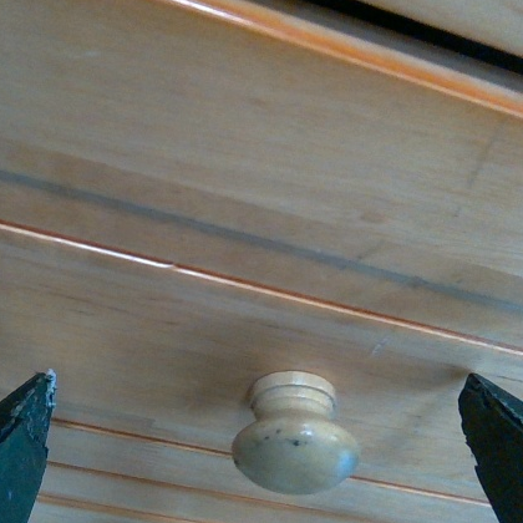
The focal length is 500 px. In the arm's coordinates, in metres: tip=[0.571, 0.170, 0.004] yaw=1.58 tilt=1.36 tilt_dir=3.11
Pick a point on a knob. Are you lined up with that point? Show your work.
Knob: pixel (295, 441)
Where the gripper would land, going straight down: (245, 386)
Error right in the picture ≈ 0.009 m
Error up in the picture ≈ -0.011 m
Picture right, in the arm's axes = (cos(yaw), sin(yaw)) = (cos(1.58), sin(1.58)) = (-0.009, 1.000)
Picture up, in the arm's axes = (-sin(yaw), cos(yaw)) = (-1.000, -0.009)
Move = error right × picture right + error up × picture up = 0.009 × (-0.009, 1.000) + (-0.011) × (-1.000, -0.009) = (0.011, 0.009) m
Target = tip + move = (0.571, 0.170) + (0.011, 0.009) = (0.582, 0.179) m
Distance to move = √(0.011² + 0.009²) = 0.014 m
Lined up (within 0.02 m)? 0.014 < 0.02, so yes
